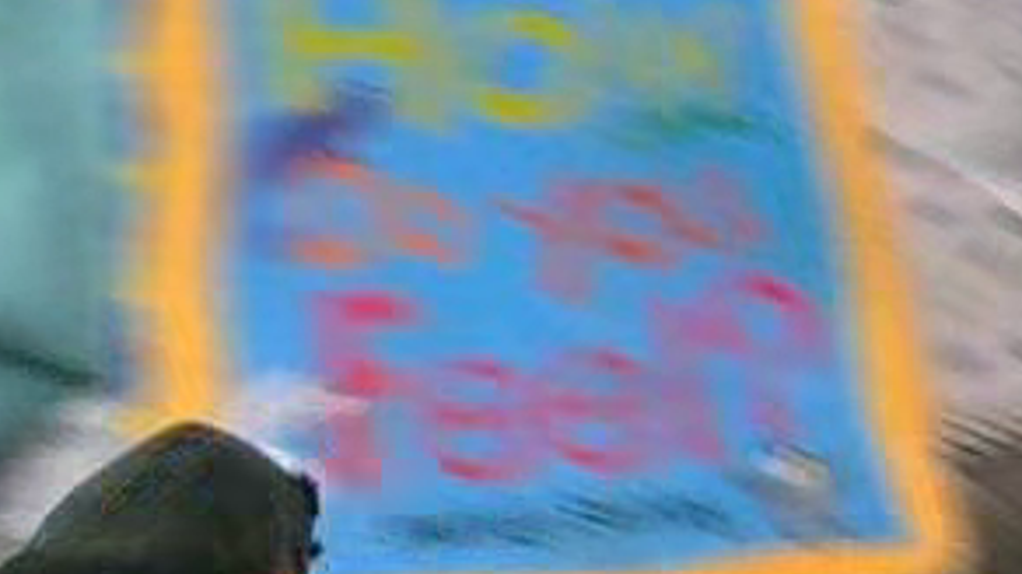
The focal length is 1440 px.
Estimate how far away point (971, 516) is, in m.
0.312
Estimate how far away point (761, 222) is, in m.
0.302
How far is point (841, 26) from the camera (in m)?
0.322
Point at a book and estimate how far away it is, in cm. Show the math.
Location: (544, 250)
Endpoints: (155, 274), (891, 211)
Apparent size = sqrt((891 - 155)**2 + (274 - 211)**2) = 739 px
Physical size ~ 15.2 cm
Distance from the camera = focal length * physical size / apparent size = 1440 * 15.2 / 739 = 29.6 cm
